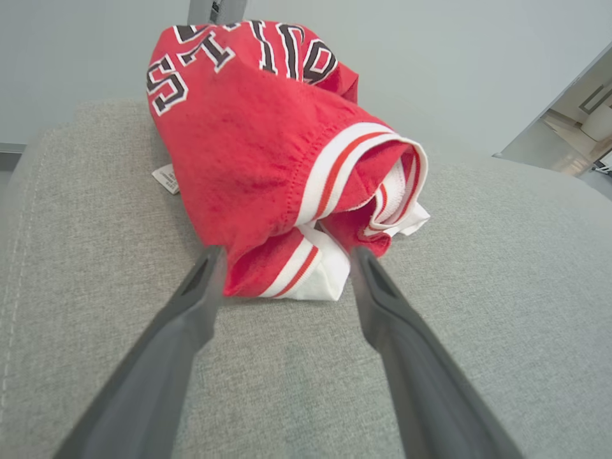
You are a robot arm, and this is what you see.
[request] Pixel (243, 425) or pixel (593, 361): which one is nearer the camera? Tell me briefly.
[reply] That would be pixel (243, 425).
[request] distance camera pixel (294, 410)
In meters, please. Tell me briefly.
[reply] Maybe 0.137 metres.
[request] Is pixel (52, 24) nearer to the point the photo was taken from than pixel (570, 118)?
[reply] yes
